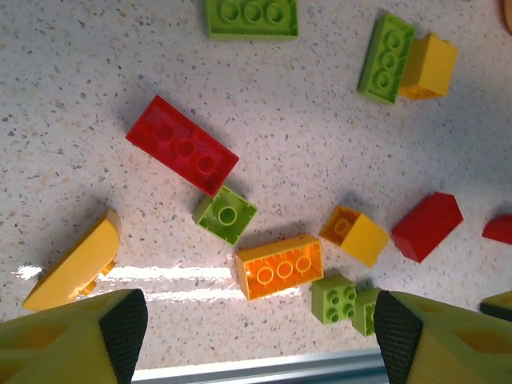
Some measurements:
Q: If you stuck a marker halfway between the orange brick at (280, 266) and the red brick at (182, 154), which side of the marker would the red brick at (182, 154) be on, left or right?
[A] right [B] left
A: B
Q: If this photo were placed immediately to the right of another photo, would the yellow slope at (76, 264) be closer to the join than to this photo's outer edge?
[A] yes [B] no
A: A
Q: If this photo were printed on thin paper and viewed through the back against a light, would the orange brick at (280, 266) appear to the left or right of the red slope at (427, 226)?
[A] right [B] left
A: A
Q: Horizontally in the camera view, the space between the red slope at (427, 226) and the red brick at (182, 154) lies on which side of the red brick at (182, 154), left or right?
[A] right [B] left
A: A
Q: Suppose the photo is turned upside down. Does the red slope at (427, 226) end up nearer the top than the red brick at (182, 154)?
[A] yes [B] no
A: A
